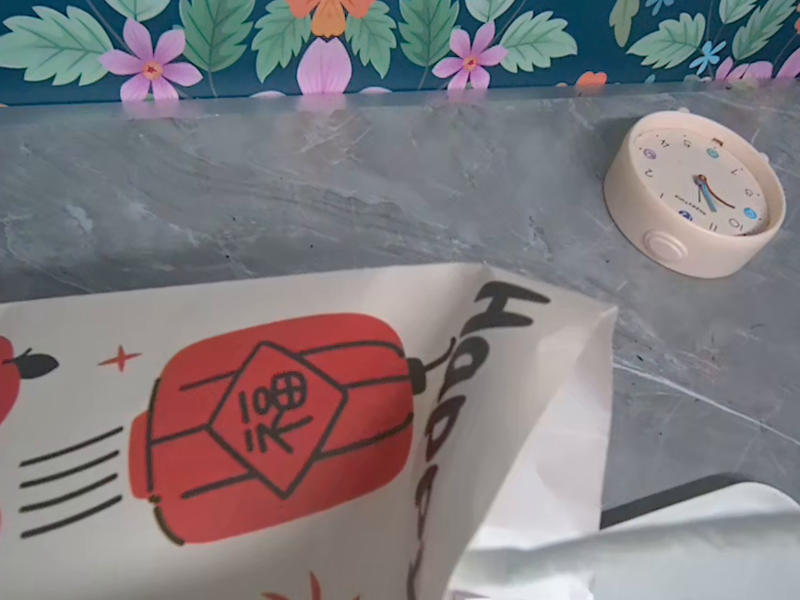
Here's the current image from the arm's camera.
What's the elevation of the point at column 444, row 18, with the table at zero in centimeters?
Its height is 4 cm.
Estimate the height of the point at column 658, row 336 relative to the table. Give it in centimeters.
Its height is 0 cm.
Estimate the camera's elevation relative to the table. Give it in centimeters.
It's 30 cm up.
